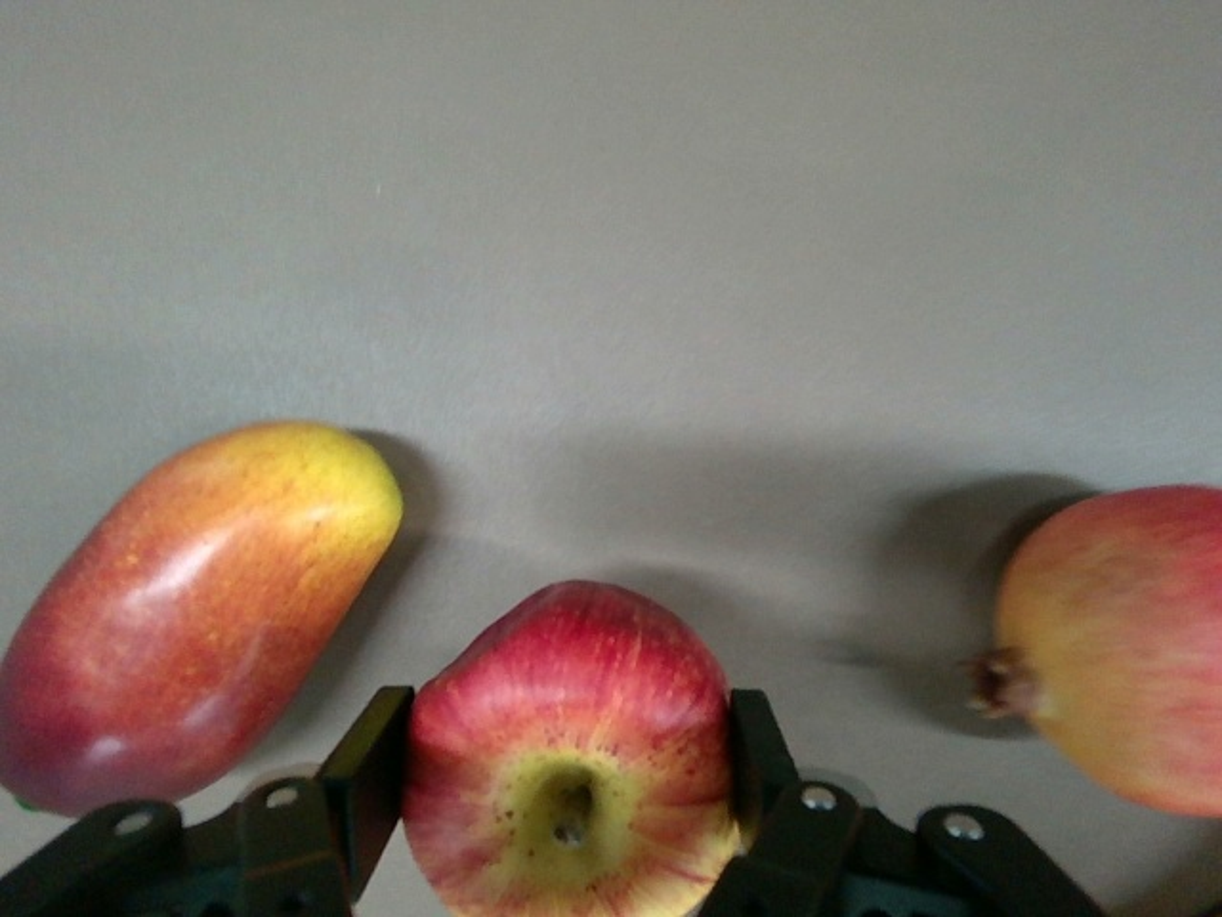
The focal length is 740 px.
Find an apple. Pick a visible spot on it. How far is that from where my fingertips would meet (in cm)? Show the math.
Where the fingertips would meet: at (570, 746), depth ≈ 16.4 cm
Apple: at (566, 791), depth ≈ 13.3 cm
Forward = object depth − fingertip depth = 13.3 − 16.4 = -3.1 cm
Right of the fingertips ≈ 0.1 cm
Down from the fingertips ≈ -0.4 cm
Distance = √(forward² + right² + down²) = √((-3.1)² + 0.1² + (-0.4)²) = 3.1 cm
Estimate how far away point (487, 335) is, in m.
0.22
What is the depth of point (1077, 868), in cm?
21.1
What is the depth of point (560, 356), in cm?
21.6
